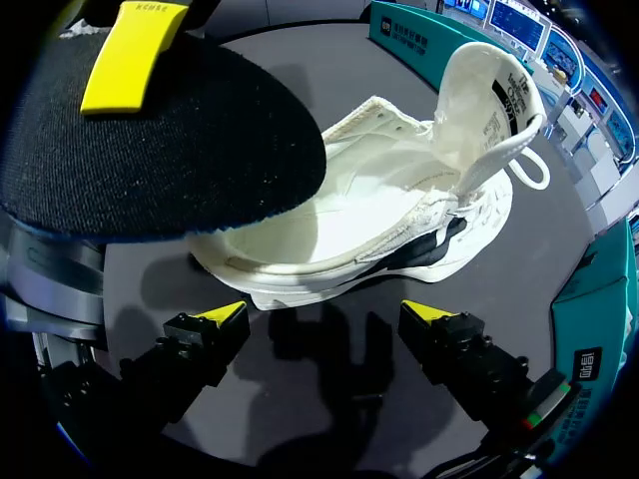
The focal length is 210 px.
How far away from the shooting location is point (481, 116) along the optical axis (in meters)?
0.08

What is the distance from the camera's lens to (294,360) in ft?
0.50

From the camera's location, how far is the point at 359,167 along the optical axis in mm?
138

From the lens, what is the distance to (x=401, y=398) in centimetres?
13.3

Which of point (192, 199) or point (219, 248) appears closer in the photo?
point (192, 199)

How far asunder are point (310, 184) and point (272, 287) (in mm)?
58

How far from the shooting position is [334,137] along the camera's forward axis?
0.11m

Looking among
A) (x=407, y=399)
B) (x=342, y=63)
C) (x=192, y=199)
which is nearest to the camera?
(x=192, y=199)

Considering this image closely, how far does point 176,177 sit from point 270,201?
30mm

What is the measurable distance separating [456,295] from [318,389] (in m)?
0.15

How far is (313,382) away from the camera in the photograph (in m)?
0.14

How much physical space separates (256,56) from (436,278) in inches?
23.93

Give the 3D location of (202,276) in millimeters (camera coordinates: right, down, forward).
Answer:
(-121, 47, 181)

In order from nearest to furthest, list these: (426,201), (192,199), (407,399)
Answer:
1. (192,199)
2. (426,201)
3. (407,399)

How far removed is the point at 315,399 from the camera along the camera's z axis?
0.449 ft

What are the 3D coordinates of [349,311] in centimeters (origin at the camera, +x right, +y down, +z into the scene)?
(2.2, 6.9, 16.8)

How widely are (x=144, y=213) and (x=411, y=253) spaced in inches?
5.20

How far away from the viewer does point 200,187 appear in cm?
4.6

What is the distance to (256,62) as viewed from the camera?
370 mm

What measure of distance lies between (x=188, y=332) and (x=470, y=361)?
0.10m

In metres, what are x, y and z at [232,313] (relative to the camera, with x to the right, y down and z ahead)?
(-0.047, 0.043, 0.096)

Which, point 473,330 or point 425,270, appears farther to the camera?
point 425,270
